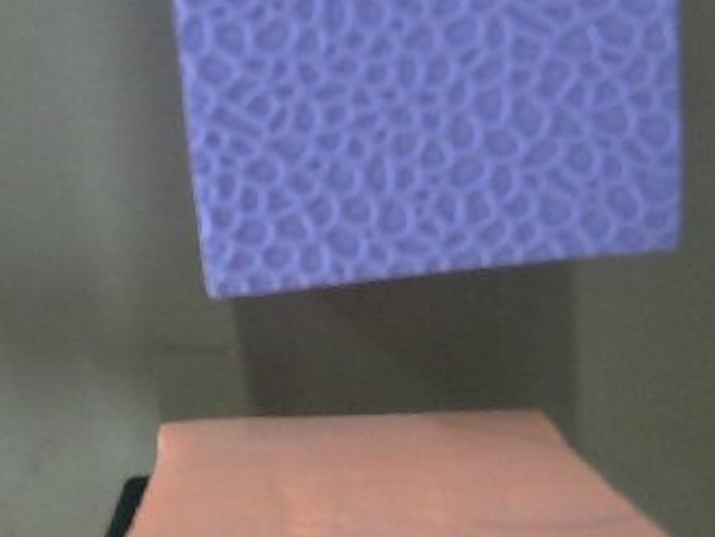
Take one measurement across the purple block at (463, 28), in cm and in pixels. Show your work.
Actual size ≈ 5.6 cm
Opposite edges: (177, 32), (678, 25)
Size in the image = √((678 − 177)² + (32 − 25)²) = 501 px
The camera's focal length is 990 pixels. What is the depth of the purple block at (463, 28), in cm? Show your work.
Distance from the camera = focal length × actual size / size in the image = 990 × 5.6 / 501 = 11.1 cm
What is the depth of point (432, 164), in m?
0.11
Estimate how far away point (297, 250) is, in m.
0.11
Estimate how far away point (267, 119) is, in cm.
11.1
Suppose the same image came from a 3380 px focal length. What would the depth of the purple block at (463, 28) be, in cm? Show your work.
Distance from the camera = focal length × actual size / size in the image = 3380 × 5.6 / 501 = 37.8 cm
